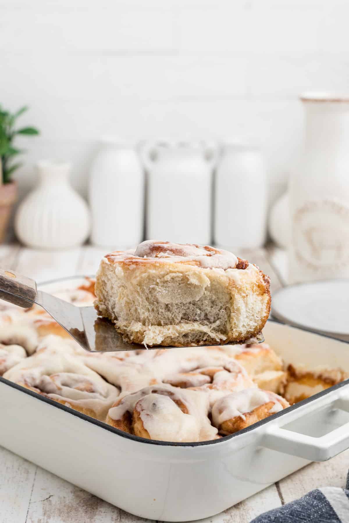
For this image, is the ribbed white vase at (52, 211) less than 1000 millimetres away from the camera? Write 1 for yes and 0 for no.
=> 0
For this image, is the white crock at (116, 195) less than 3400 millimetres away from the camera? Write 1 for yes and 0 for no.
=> 1
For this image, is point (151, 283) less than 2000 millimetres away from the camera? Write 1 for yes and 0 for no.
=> 1
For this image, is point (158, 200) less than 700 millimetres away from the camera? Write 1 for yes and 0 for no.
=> 0
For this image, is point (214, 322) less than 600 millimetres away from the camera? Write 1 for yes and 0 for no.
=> 0
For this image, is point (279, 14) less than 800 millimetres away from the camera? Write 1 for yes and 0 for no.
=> 0
